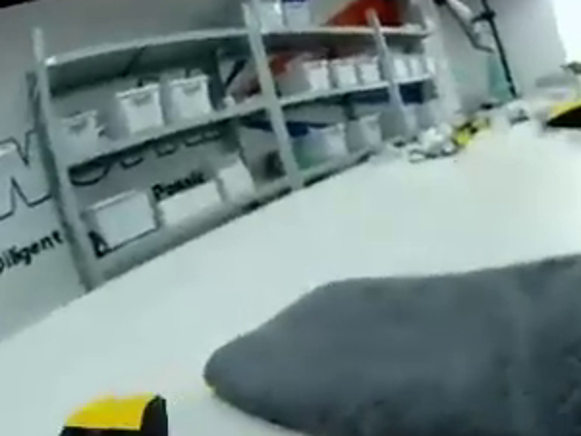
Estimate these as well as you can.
**Question:** Determine whether point (259, 66) is located at a distance greater than 2 m from the camera. Answer yes or no.
**Answer:** yes

**Question:** closer one? point (221, 124) / point (560, 220)
**Answer:** point (560, 220)

**Question:** Where along the depth axis is point (205, 188), counting from the camera? [m]
**Answer:** around 2.79 m

